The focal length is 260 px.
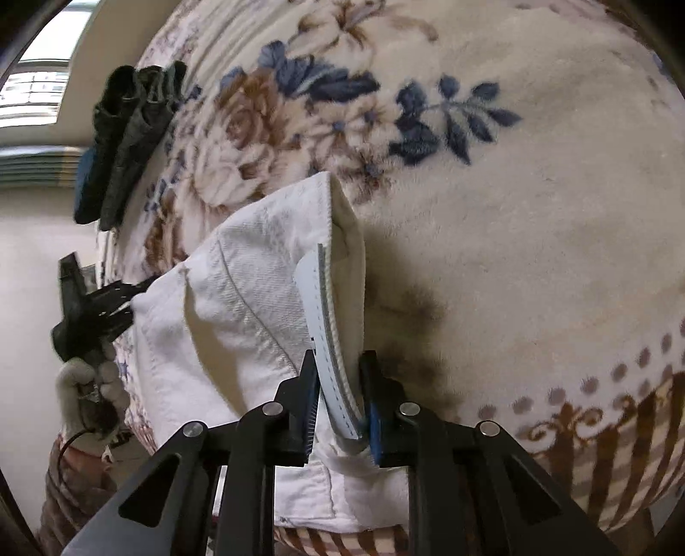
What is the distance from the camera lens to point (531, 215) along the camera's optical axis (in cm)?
11.2

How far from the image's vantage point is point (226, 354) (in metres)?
0.176

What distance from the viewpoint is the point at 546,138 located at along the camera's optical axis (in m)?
0.100

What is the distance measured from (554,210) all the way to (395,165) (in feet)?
0.324

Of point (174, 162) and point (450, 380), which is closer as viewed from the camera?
point (450, 380)

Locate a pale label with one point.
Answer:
(321, 321)

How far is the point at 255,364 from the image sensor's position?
166 millimetres

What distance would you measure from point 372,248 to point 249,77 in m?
0.245

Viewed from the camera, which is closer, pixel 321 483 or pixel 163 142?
pixel 321 483

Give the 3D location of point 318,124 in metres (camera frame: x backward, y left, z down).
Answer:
(-0.172, 0.020, -0.126)

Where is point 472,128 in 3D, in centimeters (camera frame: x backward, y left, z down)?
(-12.2, -7.5, -9.6)

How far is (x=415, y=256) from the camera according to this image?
0.148m

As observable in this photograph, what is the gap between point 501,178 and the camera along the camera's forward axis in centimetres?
11.8

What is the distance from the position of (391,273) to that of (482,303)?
5.6 centimetres

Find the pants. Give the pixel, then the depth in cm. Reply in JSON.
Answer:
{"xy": [240, 300], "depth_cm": 15.5}

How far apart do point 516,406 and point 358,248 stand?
0.128m

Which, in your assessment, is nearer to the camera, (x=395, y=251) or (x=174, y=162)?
(x=395, y=251)

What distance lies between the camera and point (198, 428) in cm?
6.6

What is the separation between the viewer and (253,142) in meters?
0.203
